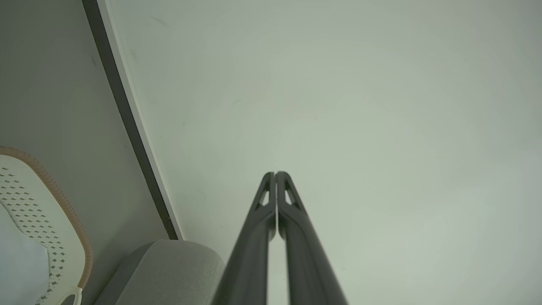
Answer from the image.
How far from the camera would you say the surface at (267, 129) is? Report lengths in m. 0.649 meters
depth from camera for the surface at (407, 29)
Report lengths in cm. 50.1 centimeters
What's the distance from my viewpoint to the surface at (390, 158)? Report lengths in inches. 27.2 inches
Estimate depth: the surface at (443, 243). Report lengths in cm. 89.4 centimeters
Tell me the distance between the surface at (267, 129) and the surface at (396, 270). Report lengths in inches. 38.3 inches
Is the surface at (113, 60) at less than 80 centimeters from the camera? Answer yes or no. yes
